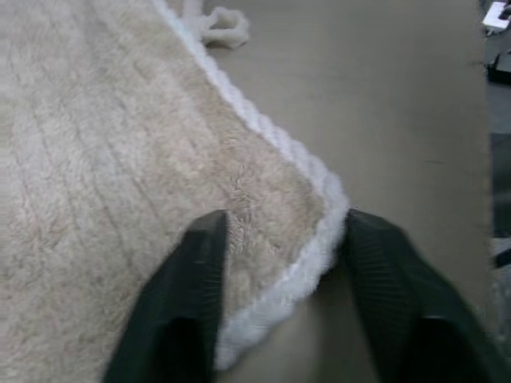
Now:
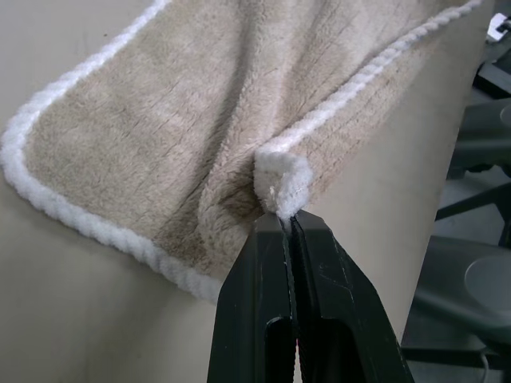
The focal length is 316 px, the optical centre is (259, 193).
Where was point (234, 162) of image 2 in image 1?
moved
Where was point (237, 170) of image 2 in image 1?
moved
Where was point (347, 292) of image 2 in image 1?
on the gripper
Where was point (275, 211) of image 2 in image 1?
moved
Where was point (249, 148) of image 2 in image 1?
moved
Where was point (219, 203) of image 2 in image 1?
moved
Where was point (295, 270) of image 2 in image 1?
on the gripper
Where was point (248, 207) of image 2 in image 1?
moved
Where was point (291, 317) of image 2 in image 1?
on the gripper
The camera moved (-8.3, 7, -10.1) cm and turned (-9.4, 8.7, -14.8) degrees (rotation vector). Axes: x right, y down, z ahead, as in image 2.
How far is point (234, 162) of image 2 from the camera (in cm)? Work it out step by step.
In image 1: it moved, so can't triangulate
Depth ~ 12.6 cm
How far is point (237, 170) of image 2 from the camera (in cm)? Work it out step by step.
In image 1: it moved, so can't triangulate
Depth ~ 12.5 cm
